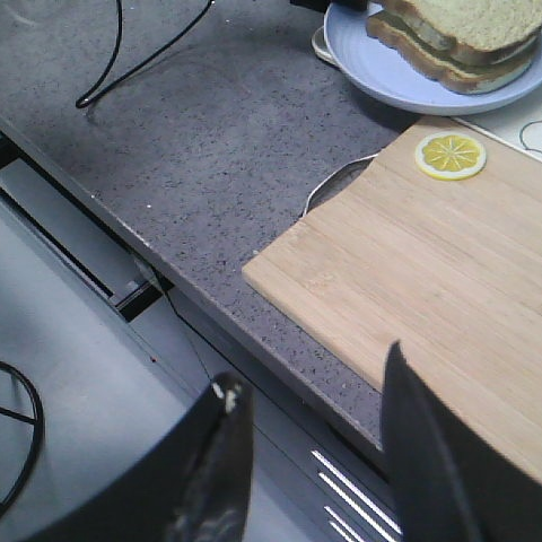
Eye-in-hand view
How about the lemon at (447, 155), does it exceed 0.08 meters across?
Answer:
no
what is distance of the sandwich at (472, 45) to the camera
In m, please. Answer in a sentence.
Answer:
In camera coordinates, the sandwich at (472, 45) has a depth of 0.485 meters.
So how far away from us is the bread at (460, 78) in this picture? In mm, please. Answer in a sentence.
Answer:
The bread at (460, 78) appears at a camera distance of 504 millimeters.
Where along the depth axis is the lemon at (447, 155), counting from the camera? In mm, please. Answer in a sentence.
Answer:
From the lens, the lemon at (447, 155) is about 467 millimeters away.
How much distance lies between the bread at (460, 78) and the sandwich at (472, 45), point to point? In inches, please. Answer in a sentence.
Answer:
The direct distance between the bread at (460, 78) and the sandwich at (472, 45) works out to 1.2 inches.
